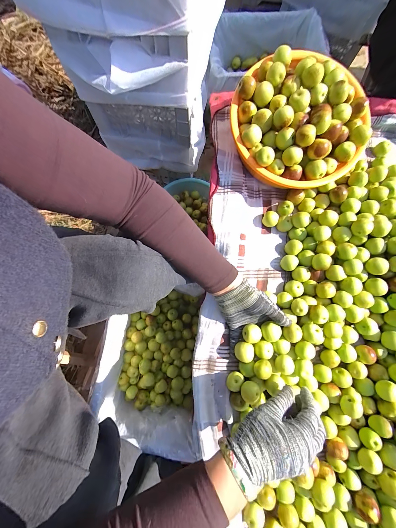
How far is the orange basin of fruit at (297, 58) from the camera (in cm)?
41.2
